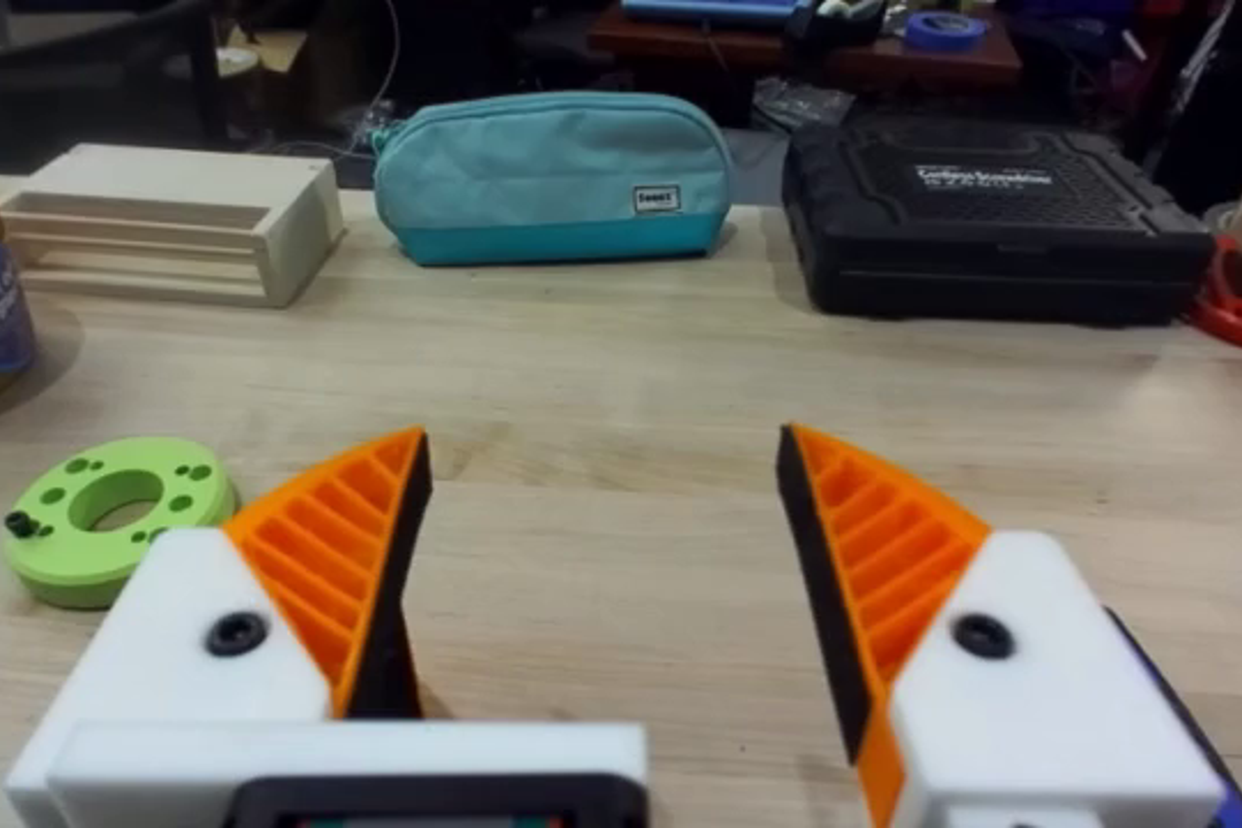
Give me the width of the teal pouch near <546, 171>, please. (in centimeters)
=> About 10.7 centimeters.
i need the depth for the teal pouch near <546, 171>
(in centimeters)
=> About 54.7 centimeters.
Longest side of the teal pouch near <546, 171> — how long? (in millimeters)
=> About 239 millimeters.
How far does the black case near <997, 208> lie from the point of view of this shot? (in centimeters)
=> About 50.6 centimeters.
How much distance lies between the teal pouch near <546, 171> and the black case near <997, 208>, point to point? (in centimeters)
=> About 27.8 centimeters.
